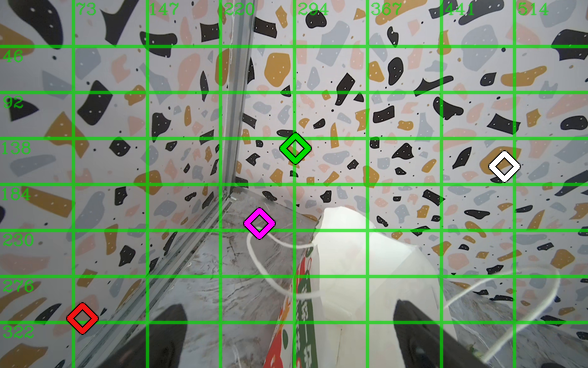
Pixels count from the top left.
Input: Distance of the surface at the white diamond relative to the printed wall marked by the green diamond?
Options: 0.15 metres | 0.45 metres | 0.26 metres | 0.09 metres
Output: 0.45 metres
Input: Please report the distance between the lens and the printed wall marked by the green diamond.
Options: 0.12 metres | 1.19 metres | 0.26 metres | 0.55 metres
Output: 0.55 metres
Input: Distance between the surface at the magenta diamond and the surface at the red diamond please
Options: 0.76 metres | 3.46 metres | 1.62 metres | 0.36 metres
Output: 0.36 metres
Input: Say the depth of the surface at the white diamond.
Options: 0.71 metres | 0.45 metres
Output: 0.45 metres
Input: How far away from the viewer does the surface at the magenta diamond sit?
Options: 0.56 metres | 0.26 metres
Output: 0.56 metres
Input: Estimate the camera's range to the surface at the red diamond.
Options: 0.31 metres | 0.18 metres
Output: 0.31 metres
